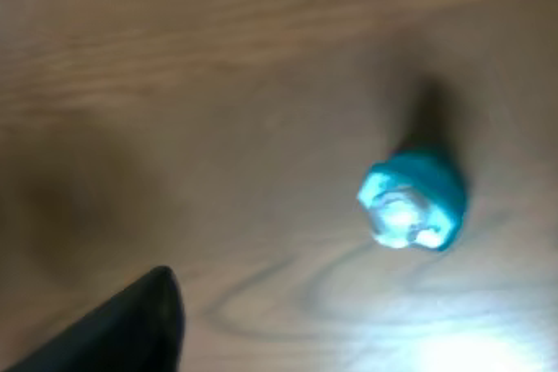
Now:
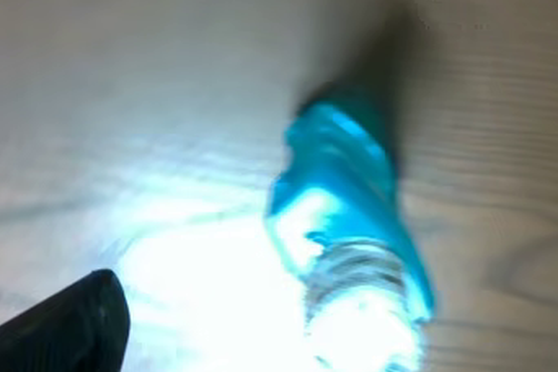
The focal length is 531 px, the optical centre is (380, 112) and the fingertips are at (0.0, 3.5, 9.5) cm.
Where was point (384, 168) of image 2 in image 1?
[448, 187]
